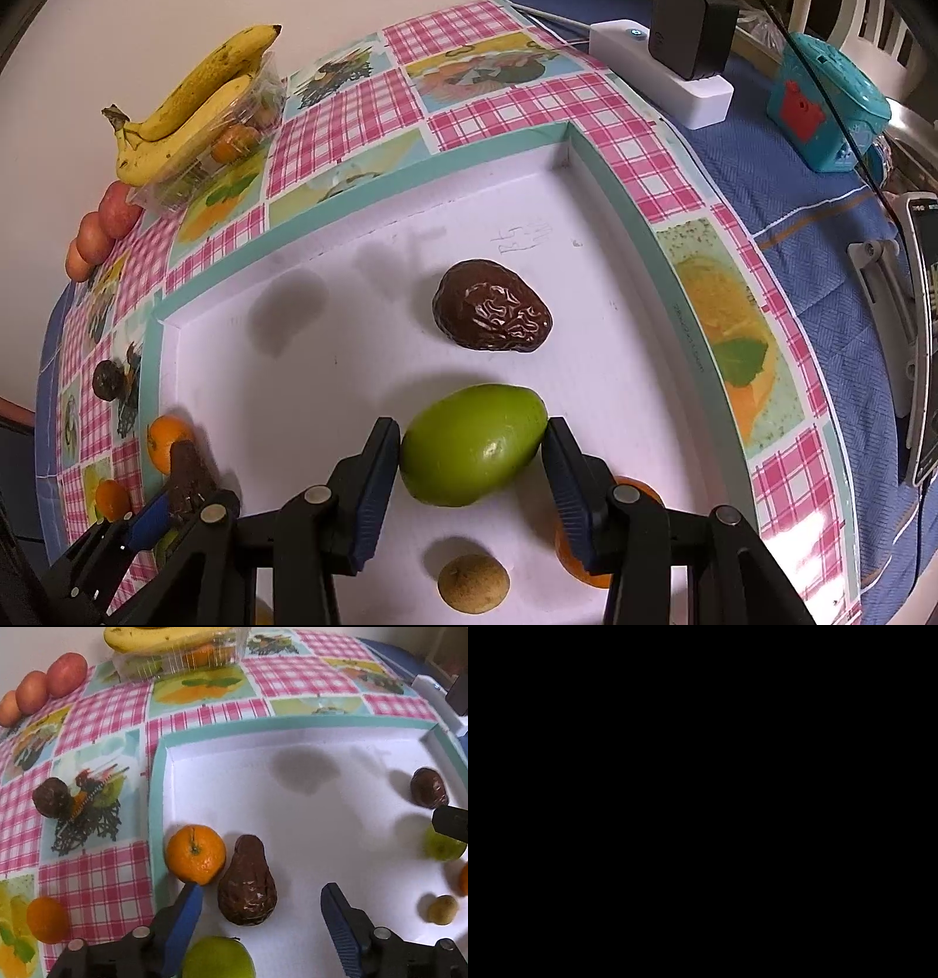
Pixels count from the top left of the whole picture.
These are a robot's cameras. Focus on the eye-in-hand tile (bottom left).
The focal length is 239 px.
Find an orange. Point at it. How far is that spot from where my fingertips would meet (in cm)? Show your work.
Where the fingertips would meet: pixel (258, 884), depth ≈ 13.1 cm
Orange: pixel (195, 854), depth ≈ 12.6 cm
Forward = object depth - fingertip depth = 12.6 - 13.1 = -0.5 cm
Right of the fingertips ≈ -3.5 cm
Down from the fingertips ≈ -1.7 cm
Distance = √(forward² + right² + down²) = √((-0.5)² + (-3.5)² + (-1.7)²) = 3.9 cm
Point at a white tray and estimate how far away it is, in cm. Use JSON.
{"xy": [294, 736], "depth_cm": 19.4}
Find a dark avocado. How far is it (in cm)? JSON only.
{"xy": [247, 887], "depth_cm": 12.0}
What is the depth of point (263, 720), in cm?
17.7
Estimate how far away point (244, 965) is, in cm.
10.1
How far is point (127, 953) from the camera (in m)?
0.060
